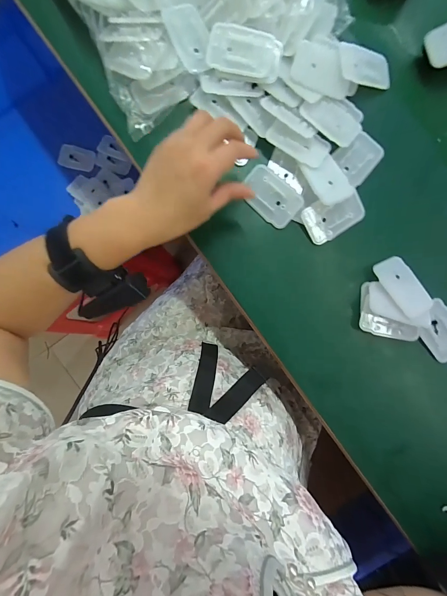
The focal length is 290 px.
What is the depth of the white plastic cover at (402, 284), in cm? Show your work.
Edges: (383, 260), (423, 314)
Real size ≈ 7.5 cm
Size in pixels = sqrt((423 - 383)^2 + (314 - 260)^2) = 67 px
Depth = focal length * real size / size in pixels = 290 * 7.5 / 67 = 32.5 cm
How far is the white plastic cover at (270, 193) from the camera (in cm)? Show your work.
Edges: (245, 177), (293, 218)
Real size ≈ 7.2 cm
Size in pixels = sqrt((293 - 245)^2 + (218 - 177)^2) = 63 px
Depth = focal length * real size / size in pixels = 290 * 7.2 / 63 = 33.1 cm
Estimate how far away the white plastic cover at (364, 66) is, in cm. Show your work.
Edges: (338, 43), (389, 87)
Real size ≈ 7.6 cm
Size in pixels = sqrt((389 - 338)^2 + (87 - 43)^2) = 67 px
Depth = focal length * real size / size in pixels = 290 * 7.6 / 67 = 32.9 cm
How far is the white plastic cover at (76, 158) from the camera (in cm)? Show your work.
Edges: (58, 154), (95, 163)
Real size ≈ 7.6 cm
Size in pixels = sqrt((95 - 58)^2 + (163 - 154)^2) = 38 px
Depth = focal length * real size / size in pixels = 290 * 7.6 / 38 = 58.0 cm
